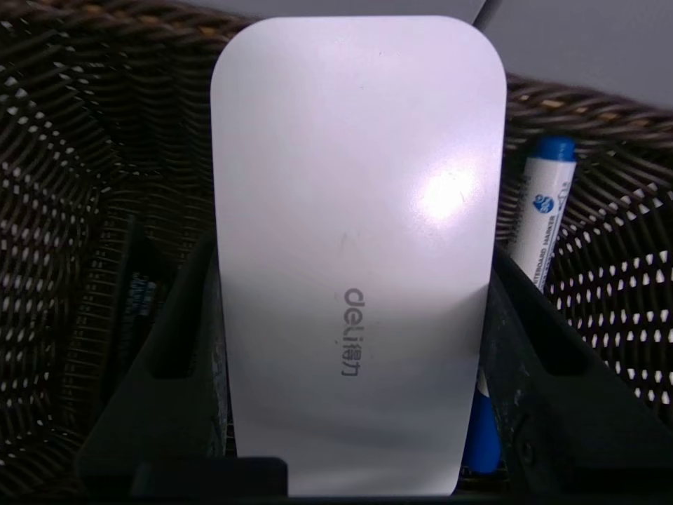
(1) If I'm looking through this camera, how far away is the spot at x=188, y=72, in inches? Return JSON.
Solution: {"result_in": 6.4}
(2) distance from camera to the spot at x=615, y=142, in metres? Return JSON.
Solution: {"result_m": 0.166}
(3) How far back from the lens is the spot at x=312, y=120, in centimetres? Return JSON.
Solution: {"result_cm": 9.9}
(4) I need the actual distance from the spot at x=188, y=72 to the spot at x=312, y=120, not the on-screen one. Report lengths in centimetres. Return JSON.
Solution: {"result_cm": 8.8}
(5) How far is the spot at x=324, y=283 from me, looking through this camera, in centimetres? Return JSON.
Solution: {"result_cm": 10.9}
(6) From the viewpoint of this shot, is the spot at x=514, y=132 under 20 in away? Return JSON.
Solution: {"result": true}
